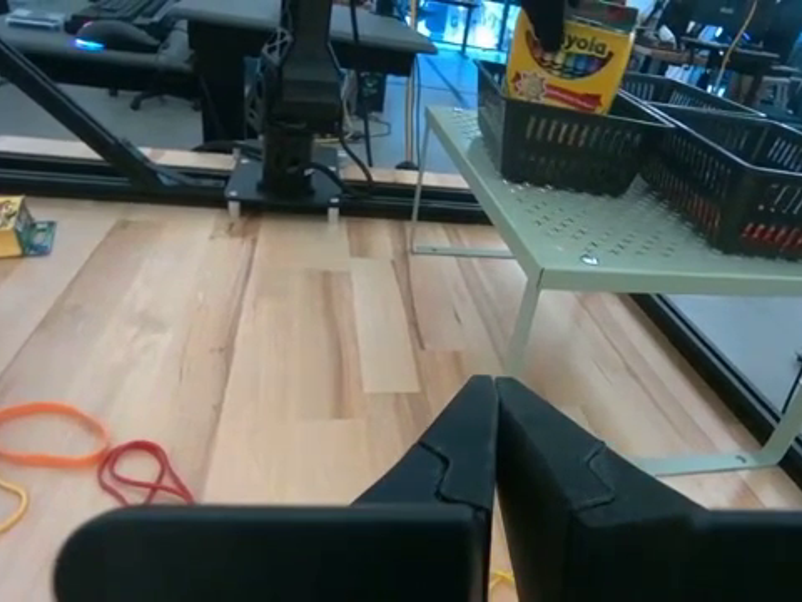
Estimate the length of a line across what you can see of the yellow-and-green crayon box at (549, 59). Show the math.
True size ≈ 7.7 cm
Opposite edges: (509, 52), (623, 73)
Size in pixels = √((623 - 509)² + (73 - 52)²) = 116 px
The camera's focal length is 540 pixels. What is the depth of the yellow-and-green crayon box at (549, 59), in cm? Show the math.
Depth = focal length × true size / size in pixels = 540 × 7.7 / 116 = 35.8 cm
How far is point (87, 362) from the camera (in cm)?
36.9
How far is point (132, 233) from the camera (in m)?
0.53
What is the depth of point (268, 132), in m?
0.58
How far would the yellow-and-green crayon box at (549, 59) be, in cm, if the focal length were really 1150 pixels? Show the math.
Depth = focal length × true size / size in pixels = 1150 × 7.7 / 116 = 76.3 cm
